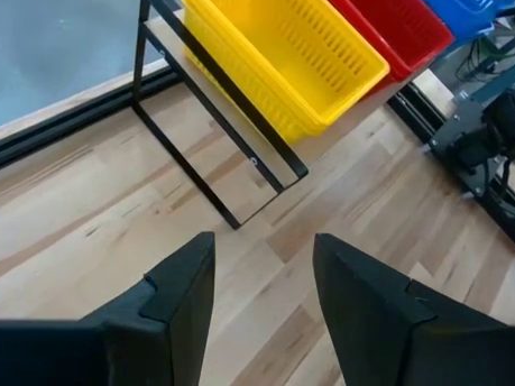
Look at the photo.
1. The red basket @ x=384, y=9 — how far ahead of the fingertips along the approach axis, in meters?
Roughly 0.392 meters.
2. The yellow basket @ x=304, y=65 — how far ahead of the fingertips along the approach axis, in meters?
Roughly 0.286 meters.
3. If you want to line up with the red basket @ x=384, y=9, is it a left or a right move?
Right.
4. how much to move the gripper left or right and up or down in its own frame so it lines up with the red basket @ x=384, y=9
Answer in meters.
Right by 0.167 meters; up by 0.109 meters.
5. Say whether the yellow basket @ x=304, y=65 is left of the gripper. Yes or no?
No.
